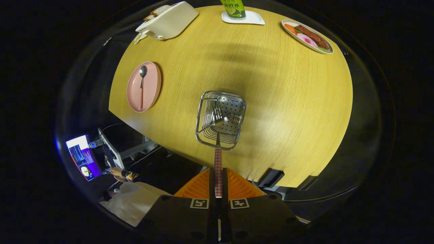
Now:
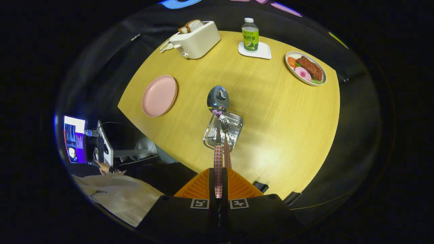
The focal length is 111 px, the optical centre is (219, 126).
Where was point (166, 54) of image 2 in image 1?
[141, 43]
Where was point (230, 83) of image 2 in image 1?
[220, 54]
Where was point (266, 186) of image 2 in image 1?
[281, 173]
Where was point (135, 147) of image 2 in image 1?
[142, 141]
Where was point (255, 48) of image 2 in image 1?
[243, 16]
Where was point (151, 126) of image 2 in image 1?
[143, 122]
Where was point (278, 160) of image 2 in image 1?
[294, 142]
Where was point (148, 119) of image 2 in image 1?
[138, 114]
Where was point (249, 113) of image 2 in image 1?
[252, 86]
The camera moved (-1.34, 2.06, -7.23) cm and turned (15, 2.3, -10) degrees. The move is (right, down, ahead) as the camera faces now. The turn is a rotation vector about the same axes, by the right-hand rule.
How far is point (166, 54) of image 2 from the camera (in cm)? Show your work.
Same point in image 1: (141, 43)
Lens distortion: too large to triangulate
Depth by eye ≈ 46.3 cm
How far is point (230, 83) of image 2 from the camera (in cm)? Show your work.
Same point in image 1: (220, 54)
Lens distortion: too large to triangulate
Depth by eye ≈ 35.9 cm
